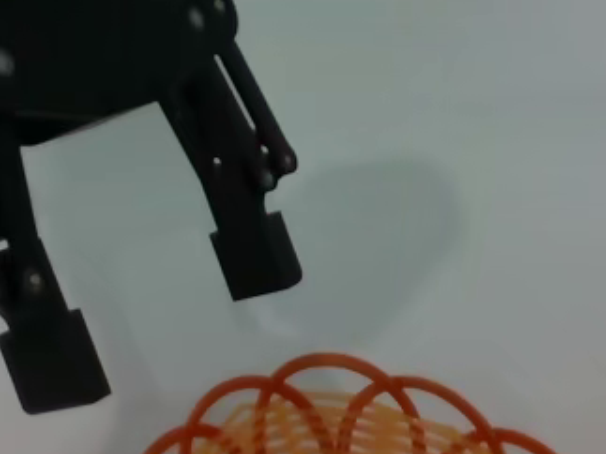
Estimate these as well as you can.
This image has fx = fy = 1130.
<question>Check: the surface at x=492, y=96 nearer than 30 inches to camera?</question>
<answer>Yes</answer>
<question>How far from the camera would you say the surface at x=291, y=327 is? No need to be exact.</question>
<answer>40 centimetres</answer>
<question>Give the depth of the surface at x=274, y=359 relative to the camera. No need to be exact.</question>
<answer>39 centimetres</answer>
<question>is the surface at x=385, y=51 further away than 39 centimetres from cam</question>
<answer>Yes</answer>
